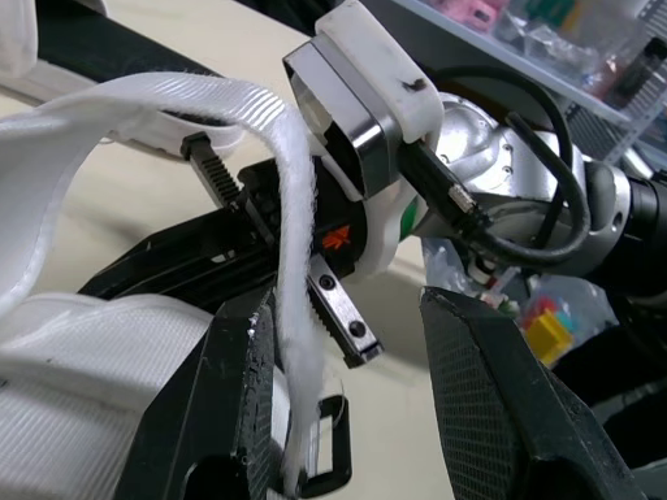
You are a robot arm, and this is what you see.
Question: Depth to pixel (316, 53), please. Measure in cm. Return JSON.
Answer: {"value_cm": 14.3}

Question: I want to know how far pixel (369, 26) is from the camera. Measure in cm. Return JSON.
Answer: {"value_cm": 14.2}

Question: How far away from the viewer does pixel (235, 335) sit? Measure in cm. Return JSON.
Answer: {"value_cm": 7.4}

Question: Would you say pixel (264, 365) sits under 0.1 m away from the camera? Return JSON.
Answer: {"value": true}

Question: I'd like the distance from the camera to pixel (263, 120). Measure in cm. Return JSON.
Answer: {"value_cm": 8.9}

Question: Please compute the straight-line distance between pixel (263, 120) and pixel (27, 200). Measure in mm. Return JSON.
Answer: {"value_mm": 52}

